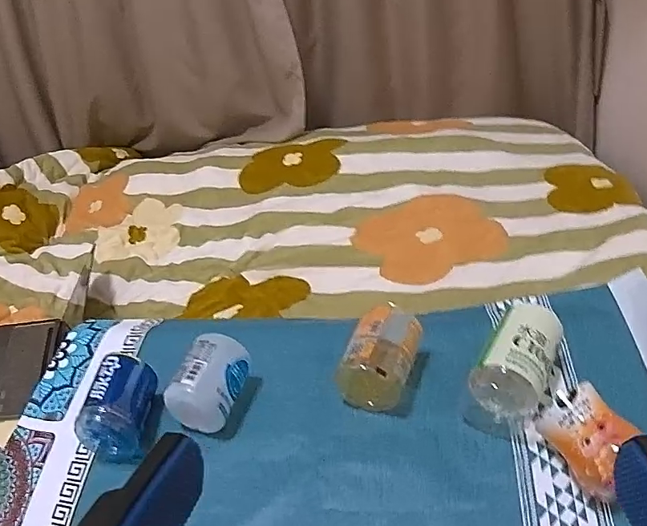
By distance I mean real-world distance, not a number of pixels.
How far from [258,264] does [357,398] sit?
0.569m

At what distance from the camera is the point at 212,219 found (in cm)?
111.7

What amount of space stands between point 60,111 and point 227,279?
105.9cm

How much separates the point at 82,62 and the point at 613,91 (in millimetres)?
1628

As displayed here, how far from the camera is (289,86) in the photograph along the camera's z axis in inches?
51.03

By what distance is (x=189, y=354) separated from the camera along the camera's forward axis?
435 millimetres

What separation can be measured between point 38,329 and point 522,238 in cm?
100.4

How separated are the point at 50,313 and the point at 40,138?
33.27 inches

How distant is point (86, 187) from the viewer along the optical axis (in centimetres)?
138.6

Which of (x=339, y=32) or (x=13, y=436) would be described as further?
(x=339, y=32)

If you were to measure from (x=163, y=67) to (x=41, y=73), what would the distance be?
46.6 cm

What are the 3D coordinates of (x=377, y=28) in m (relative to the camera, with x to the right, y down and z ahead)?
(0.137, -0.700, 1.350)

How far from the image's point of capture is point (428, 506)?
0.335 meters

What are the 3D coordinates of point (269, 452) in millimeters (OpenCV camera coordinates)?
(-50, 160, 401)

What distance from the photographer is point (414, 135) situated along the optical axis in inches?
49.30

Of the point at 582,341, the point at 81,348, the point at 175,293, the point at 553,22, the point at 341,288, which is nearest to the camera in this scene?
the point at 582,341

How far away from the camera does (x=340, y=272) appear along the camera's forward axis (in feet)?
2.901

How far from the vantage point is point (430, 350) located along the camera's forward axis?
46.3 centimetres

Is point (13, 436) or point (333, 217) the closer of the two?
point (13, 436)

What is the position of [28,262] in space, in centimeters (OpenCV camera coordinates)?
(-76.2, -1.6, 110.4)

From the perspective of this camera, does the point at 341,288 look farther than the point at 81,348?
Yes

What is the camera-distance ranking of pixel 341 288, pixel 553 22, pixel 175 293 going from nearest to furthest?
pixel 341 288 < pixel 175 293 < pixel 553 22

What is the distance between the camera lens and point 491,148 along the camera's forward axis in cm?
115.5
